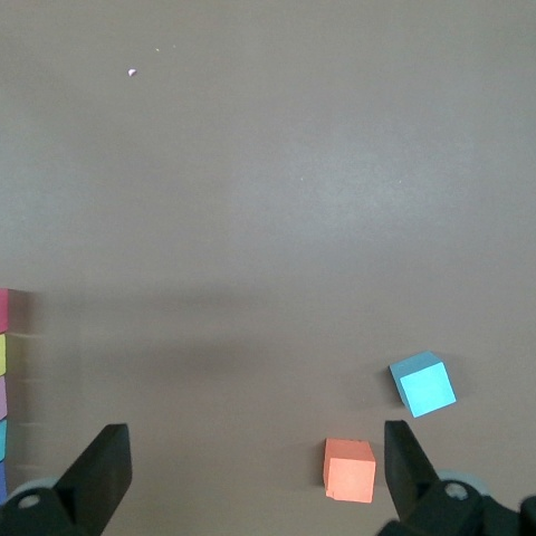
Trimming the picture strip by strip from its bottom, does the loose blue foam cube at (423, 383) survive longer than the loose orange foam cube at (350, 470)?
Yes.
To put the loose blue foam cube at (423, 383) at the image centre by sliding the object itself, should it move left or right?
Left.
